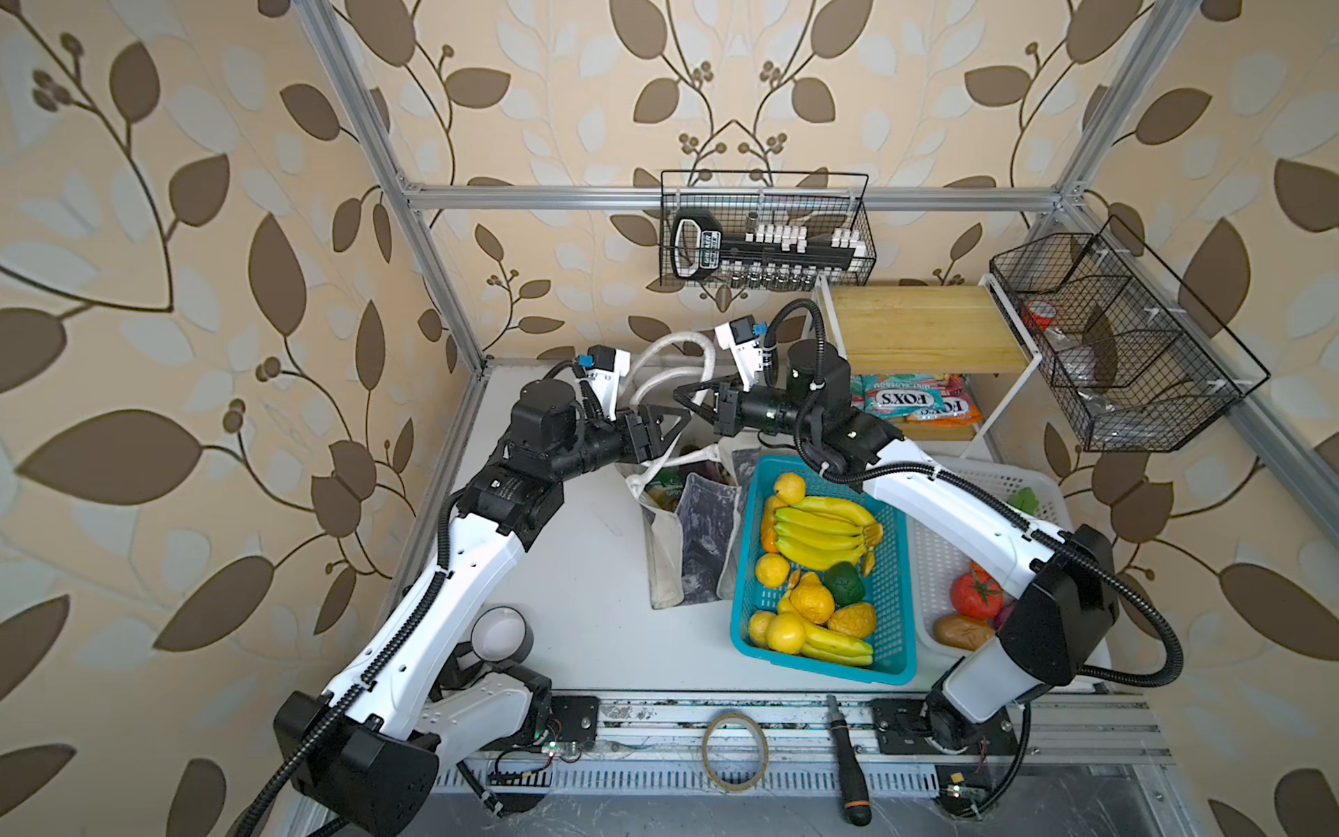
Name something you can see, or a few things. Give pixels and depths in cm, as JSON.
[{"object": "black socket tool set", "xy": [772, 257], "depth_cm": 84.9}, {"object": "green bell pepper", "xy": [844, 579], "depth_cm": 83.3}, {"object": "small yellow lemon", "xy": [772, 570], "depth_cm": 85.6}]
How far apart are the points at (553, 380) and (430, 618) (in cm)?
25.0
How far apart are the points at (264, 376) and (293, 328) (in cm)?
8.8
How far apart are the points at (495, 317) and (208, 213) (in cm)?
59.3
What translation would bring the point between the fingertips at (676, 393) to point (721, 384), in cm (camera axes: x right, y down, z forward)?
5.8, -0.8, -5.3
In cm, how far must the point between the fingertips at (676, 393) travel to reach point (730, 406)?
10.3
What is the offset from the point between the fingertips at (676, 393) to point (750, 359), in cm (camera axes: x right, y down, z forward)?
9.5, -4.0, -5.5
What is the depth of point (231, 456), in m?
0.61
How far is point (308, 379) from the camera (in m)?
0.74
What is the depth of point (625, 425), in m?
0.60
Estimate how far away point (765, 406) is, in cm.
63.7
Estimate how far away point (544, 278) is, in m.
1.10
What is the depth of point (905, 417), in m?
0.90
